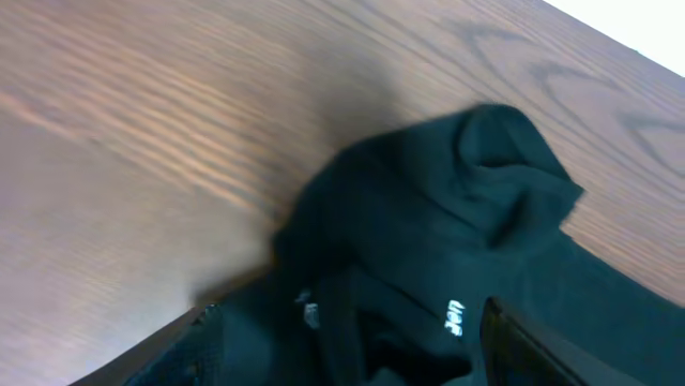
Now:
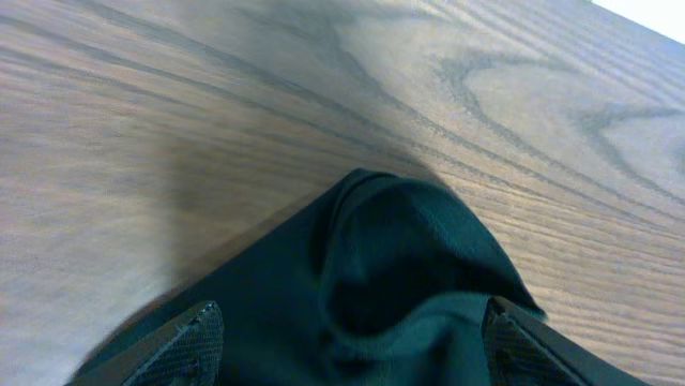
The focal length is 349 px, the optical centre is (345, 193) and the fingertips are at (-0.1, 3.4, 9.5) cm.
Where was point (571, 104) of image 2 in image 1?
[617, 108]
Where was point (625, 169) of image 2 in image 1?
[656, 159]
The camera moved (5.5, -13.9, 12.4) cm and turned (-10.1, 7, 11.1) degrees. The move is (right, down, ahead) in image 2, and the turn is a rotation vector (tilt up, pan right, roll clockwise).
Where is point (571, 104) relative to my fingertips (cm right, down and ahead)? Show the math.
Match in image 1: (617, 108)
Lens distortion: small
Without the rotation = (617, 108) rotated by (10.1, -7, -11.1) degrees = (544, 2)
Parallax in y = 2 − 104 = -102 px
Pixels from centre = 2 − 193 = -191 px
Depth = (focal length × move down − pixels from centre × move ahead) / parallax = (349 × (-13.9) − (-191) × 12.4) / (-102) = (-4851.1 − (-2368.4)) / (-102) = -2482.7 / (-102) = 24.3 cm
Right of the camera ≈ 15.9 cm
Down from the camera ≈ -6.3 cm
Offset = (right, down, depth) − fingertips = (15.9, -6.3, 24.3) − (-0.1, 3.4, 9.5) = (16.0, -9.7, 14.8) cm
Between the fingers? no
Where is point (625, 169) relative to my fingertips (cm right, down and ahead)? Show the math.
Match in image 1: (656, 159)
Lens distortion: small
Without the rotation = (656, 159) rotated by (10.1, -7, -11.1) degrees = (582, 48)
Parallax in y = 48 − 169 = -121 px
Pixels from centre = 48 − 193 = -145 px
Depth = (focal length × move down − pixels from centre × move ahead) / parallax = (349 × (-13.9) − (-145) × 12.4) / (-121) = (-4851.1 − (-1798)) / (-121) = -3053.1 / (-121) = 25.2 cm
Right of the camera ≈ 20.5 cm
Down from the camera ≈ -1.7 cm
Offset = (right, down, depth) − fingertips = (20.5, -1.7, 25.2) − (-0.1, 3.4, 9.5) = (20.6, -5.1, 15.7) cm
Between the fingers? no
